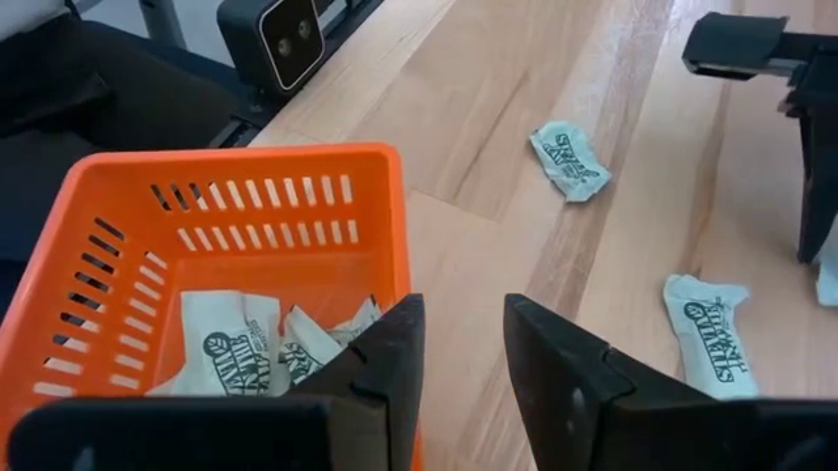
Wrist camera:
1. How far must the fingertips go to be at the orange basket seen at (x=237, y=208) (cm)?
10.5 cm
